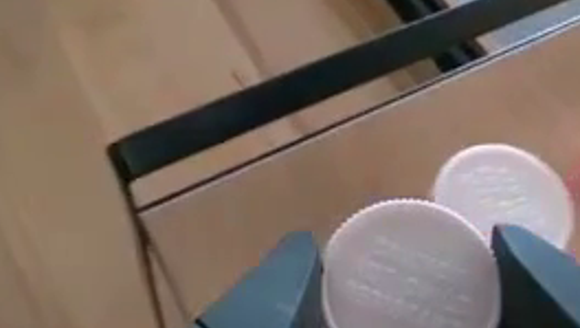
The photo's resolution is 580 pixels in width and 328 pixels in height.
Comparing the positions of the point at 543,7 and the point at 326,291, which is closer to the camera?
the point at 326,291

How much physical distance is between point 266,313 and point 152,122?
0.319 meters

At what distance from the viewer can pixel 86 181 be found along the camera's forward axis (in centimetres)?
36.6

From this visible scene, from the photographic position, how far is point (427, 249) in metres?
0.105

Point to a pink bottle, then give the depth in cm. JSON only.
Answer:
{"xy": [405, 298], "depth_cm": 10.2}

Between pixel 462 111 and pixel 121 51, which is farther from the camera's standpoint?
pixel 121 51

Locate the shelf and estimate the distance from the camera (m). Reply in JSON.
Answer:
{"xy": [284, 214], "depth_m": 0.197}

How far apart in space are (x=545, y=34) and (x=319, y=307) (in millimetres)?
186

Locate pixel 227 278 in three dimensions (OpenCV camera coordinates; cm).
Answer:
(-1.6, 2.9, 18.6)

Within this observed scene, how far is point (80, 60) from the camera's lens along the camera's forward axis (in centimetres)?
40.2

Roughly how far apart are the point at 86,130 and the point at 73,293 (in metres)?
0.088

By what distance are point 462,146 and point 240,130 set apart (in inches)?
3.12

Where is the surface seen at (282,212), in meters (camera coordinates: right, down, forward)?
(-0.002, 0.013, 0.197)

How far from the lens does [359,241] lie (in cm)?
10.6

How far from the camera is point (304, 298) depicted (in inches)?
3.22

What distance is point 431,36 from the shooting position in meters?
0.193

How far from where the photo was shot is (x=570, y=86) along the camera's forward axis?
0.765 ft

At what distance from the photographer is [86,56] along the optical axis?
15.92 inches

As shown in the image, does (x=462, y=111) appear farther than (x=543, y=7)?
Yes
